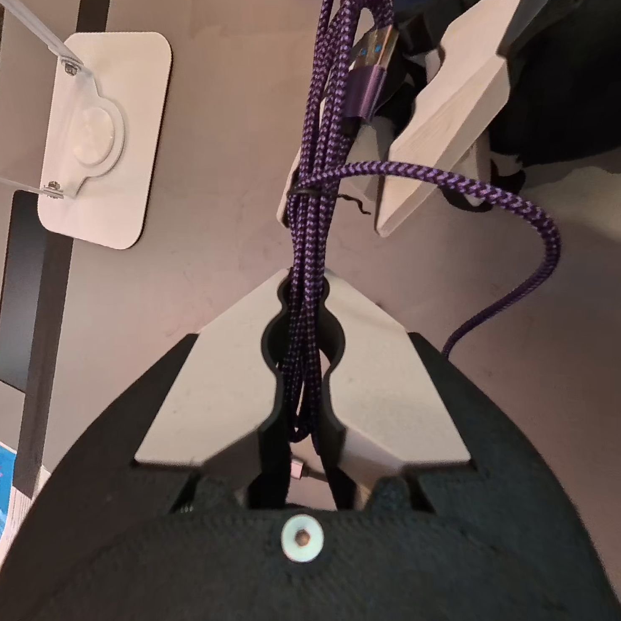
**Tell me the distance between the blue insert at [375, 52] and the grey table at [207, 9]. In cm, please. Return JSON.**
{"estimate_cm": 32.3}

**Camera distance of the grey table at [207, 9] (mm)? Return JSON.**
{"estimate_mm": 324}

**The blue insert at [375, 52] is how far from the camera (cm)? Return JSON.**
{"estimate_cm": 11.1}

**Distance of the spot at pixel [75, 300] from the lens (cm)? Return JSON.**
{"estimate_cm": 40.1}

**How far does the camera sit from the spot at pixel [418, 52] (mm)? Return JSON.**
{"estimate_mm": 160}

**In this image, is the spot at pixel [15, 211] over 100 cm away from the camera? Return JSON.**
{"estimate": false}

